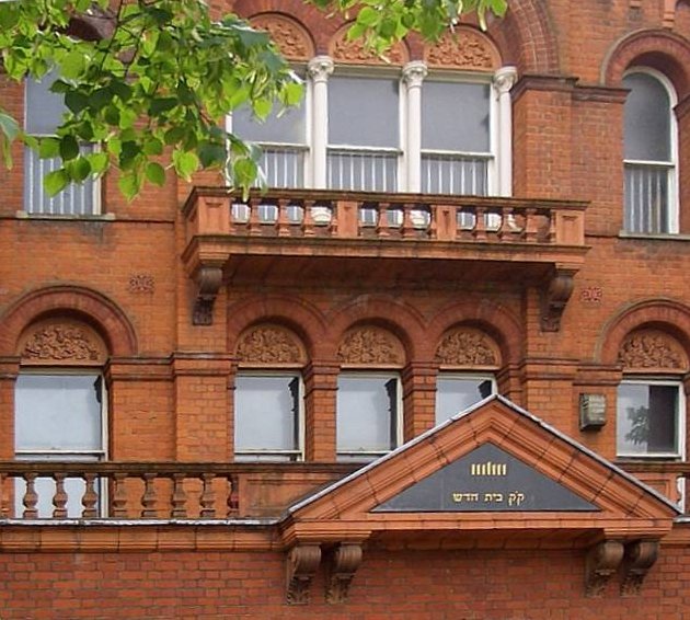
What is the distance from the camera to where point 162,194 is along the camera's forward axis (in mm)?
25703

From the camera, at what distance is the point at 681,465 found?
2409cm

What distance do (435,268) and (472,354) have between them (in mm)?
1346

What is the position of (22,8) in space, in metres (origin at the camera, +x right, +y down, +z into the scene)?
(-2.19, -2.05, 15.14)

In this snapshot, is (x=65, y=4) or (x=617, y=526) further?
(x=617, y=526)

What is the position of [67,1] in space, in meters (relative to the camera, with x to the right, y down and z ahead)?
(-2.00, -2.23, 16.09)

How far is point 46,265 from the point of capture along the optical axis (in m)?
25.3

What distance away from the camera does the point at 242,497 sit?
2273cm

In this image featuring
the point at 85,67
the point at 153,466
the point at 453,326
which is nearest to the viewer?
the point at 85,67

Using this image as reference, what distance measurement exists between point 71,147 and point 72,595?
818 cm

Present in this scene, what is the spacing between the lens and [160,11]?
49.7ft

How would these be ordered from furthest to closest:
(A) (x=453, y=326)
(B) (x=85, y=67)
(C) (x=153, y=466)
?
(A) (x=453, y=326) → (C) (x=153, y=466) → (B) (x=85, y=67)

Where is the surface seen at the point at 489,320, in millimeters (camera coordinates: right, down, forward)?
(1697, 123, 26281)

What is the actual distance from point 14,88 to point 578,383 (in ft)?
24.3

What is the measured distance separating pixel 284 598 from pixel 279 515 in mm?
840

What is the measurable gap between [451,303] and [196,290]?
3.08 metres

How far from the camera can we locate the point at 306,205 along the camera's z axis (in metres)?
25.0

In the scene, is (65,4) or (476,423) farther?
(476,423)

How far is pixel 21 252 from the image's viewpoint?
25.2m

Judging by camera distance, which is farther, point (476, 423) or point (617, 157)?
point (617, 157)

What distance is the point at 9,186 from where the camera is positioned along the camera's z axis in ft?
83.5

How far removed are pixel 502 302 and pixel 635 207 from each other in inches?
94.1

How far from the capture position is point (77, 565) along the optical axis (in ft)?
72.4
